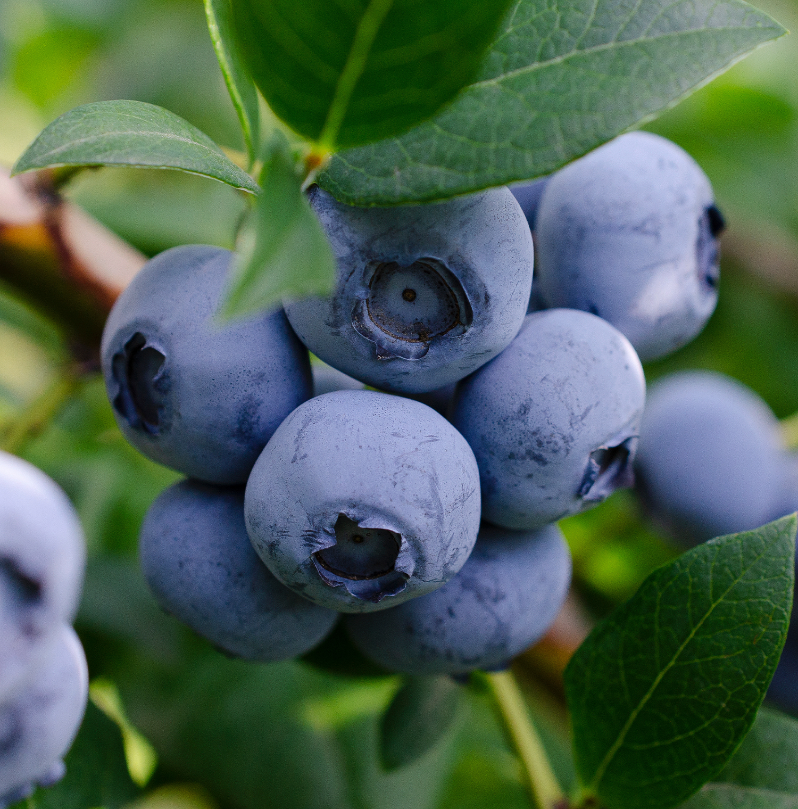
> what's the real distance the blueberry near (x=418, y=289) to the green leaf near (x=129, y=142)
In cm, please.
2.1 centimeters
> What's the grasp width for the blueberry near (x=418, y=289)? In cm, please.
1.6 centimeters
> How far should the jaws open to grab the cluster of blueberries near (x=437, y=429)? In cm, please.
4.7 centimeters
> How far does the camera sit from the leaf midrib near (x=661, y=674)? In cm, please.
9.4 centimeters
> The leaf midrib near (x=661, y=674) is how far from the cluster of blueberries near (x=437, y=429)? In cm, please.
2.9 centimeters
